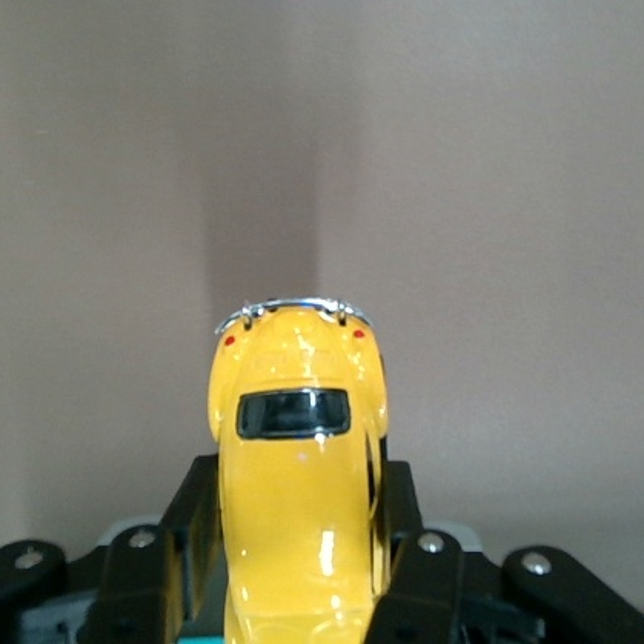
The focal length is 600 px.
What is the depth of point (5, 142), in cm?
25.6
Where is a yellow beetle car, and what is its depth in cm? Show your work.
Position in the image: (298, 414)
Endpoints: (218, 472), (381, 469)
Span in pixels = √((381 − 218)² + (472 − 469)²) = 163 px
Physical span ≈ 3.9 cm
Depth = focal length × physical span / span in pixels = 600 × 3.9 / 163 = 14.4 cm
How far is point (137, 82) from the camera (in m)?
0.253
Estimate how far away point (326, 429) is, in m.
0.136
